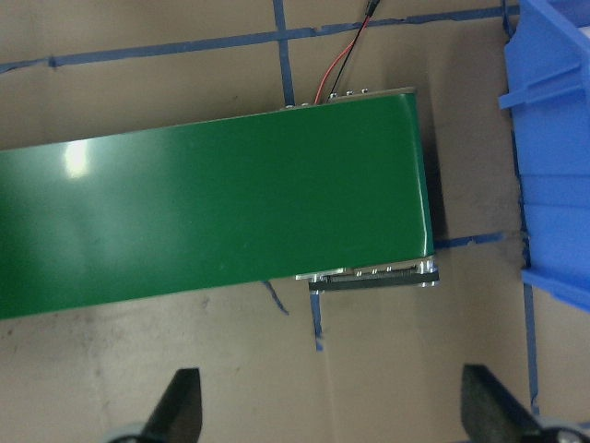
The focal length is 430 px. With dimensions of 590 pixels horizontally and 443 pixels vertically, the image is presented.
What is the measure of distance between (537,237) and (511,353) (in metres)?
0.137

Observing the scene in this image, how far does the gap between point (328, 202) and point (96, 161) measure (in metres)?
0.209

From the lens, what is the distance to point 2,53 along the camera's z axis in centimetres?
43.0

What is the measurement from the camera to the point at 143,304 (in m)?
0.460

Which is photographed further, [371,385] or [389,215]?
[371,385]

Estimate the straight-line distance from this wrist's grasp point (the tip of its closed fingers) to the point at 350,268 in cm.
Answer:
23.9

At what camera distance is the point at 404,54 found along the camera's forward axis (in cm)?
44.9

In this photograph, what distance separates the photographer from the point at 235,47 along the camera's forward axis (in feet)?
1.445

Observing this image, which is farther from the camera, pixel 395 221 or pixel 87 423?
pixel 87 423

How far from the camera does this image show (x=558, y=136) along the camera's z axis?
0.391 m

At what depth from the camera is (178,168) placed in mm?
382

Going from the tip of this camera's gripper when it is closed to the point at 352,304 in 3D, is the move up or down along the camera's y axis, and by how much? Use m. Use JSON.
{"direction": "down", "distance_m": 0.033}

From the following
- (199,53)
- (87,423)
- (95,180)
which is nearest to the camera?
(95,180)

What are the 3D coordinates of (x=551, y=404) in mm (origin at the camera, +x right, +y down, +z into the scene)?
(294, 211, 492)

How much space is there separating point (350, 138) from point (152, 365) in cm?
31.9

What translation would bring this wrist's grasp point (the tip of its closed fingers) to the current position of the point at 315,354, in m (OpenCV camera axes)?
(0.009, 0.089, 0.314)

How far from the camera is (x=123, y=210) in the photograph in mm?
383

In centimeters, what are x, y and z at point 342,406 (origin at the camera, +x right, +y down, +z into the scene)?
(5.1, 20.7, 48.0)

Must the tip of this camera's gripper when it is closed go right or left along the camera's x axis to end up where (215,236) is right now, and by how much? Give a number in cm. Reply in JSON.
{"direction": "left", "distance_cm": 8.6}

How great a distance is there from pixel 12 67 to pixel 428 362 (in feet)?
1.767

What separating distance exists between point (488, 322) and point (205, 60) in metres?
0.417

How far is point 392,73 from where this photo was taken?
1.477 ft

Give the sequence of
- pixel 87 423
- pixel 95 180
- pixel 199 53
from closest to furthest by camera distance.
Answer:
pixel 95 180 < pixel 199 53 < pixel 87 423

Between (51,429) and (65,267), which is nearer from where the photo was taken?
(65,267)

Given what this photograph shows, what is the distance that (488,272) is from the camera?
475 mm

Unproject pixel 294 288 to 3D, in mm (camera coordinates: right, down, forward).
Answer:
(-3, 73, 466)

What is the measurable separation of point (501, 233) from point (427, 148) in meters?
0.126
